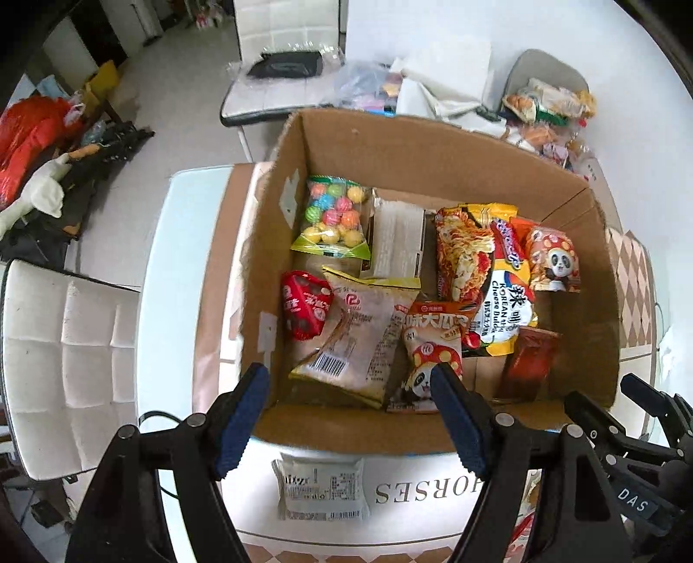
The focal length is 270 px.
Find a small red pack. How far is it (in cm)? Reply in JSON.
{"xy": [305, 305], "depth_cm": 21.5}
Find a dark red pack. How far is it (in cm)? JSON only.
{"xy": [530, 361], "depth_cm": 22.5}
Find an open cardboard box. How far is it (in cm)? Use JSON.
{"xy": [433, 147], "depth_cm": 21.1}
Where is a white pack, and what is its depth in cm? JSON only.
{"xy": [320, 489], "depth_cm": 21.3}
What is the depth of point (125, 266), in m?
0.957
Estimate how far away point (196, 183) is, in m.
0.287
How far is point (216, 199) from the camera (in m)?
0.283
